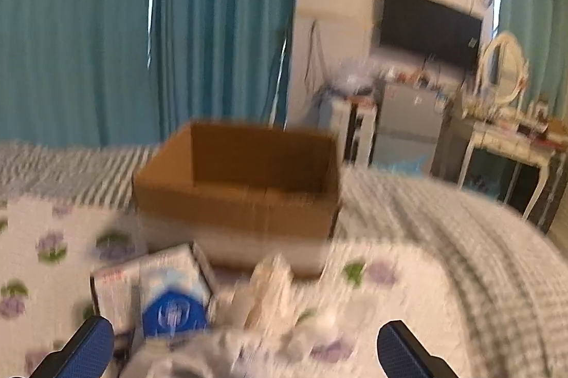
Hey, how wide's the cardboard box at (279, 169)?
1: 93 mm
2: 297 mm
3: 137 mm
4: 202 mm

4: 202 mm

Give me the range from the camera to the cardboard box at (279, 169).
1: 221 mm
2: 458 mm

2: 458 mm

